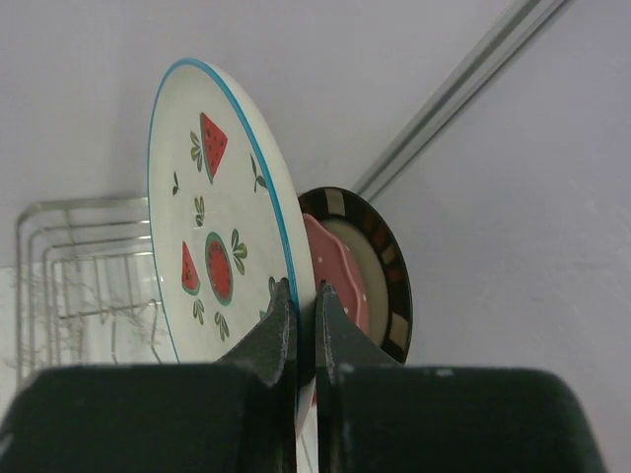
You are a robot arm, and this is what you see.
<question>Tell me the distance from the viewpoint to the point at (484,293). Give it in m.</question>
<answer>0.446 m</answer>
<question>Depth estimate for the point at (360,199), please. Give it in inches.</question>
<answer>13.8 in</answer>
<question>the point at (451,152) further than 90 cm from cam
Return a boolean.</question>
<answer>false</answer>
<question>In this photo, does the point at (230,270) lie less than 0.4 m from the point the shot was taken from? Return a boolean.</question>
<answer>true</answer>
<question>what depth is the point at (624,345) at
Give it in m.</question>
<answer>0.335 m</answer>
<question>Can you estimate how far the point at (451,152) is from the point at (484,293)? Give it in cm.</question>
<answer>16.8 cm</answer>
